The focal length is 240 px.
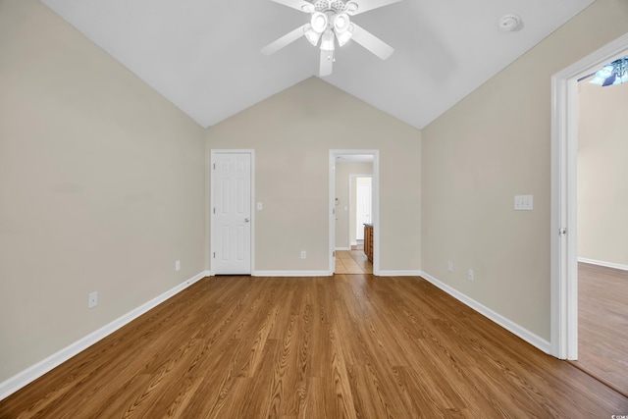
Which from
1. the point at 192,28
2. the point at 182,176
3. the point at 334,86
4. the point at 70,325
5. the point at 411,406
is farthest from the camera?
the point at 334,86

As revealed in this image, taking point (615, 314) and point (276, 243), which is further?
point (276, 243)

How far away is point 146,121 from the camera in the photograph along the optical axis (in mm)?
2518

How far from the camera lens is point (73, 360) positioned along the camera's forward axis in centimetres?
168

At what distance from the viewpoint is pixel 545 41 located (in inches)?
70.7

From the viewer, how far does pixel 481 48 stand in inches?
83.0

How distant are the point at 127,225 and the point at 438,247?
12.2ft

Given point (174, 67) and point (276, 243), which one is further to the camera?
point (276, 243)

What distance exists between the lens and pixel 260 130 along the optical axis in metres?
3.83

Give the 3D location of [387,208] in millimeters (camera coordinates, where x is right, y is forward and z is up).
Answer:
(1179, 3855, 16)

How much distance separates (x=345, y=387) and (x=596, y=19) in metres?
2.72

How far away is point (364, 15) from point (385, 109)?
167cm

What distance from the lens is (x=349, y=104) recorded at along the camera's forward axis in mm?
3859

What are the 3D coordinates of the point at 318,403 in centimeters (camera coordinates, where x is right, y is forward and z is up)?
(2, 129, -105)

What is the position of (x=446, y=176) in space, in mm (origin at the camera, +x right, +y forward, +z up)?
(1756, 3158, 441)

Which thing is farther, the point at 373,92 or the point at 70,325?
the point at 373,92

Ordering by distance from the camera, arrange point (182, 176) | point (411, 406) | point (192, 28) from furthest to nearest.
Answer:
point (182, 176) > point (192, 28) > point (411, 406)

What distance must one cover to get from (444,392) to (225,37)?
3381 millimetres

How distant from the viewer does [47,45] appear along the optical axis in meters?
1.58

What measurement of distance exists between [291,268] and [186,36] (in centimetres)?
313

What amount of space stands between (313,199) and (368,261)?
6.74ft

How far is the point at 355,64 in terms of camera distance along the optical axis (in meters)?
3.05

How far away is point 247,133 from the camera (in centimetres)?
383
